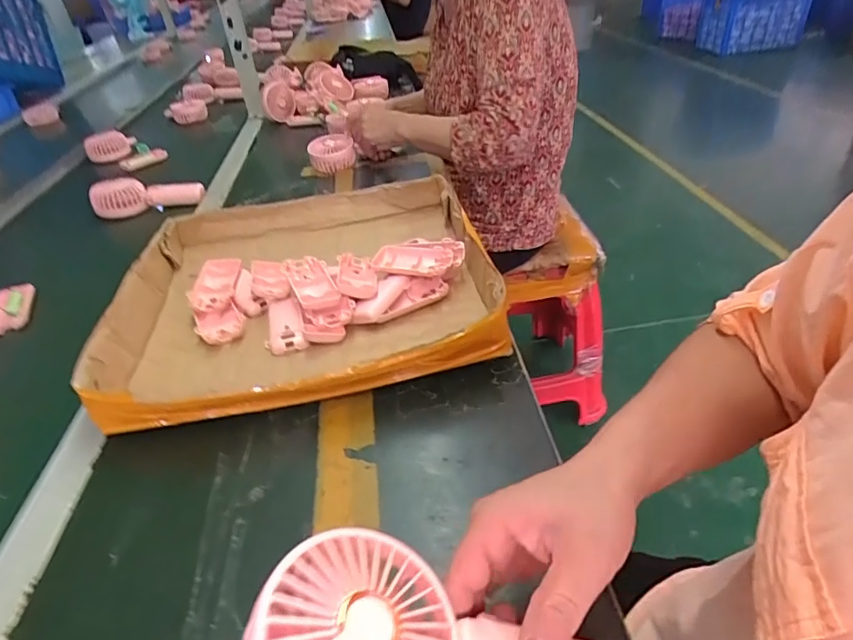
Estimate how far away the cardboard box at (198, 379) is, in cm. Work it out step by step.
Edge pixels: (79, 355), (504, 285)
True size ≈ 50.3 cm
Size in the image = √((504 − 79)² + (355 − 285)²) = 431 px
Focal length ≈ 510 px
Distance from the camera = focal length × true size / size in the image = 510 × 50.3 / 431 = 59.5 cm
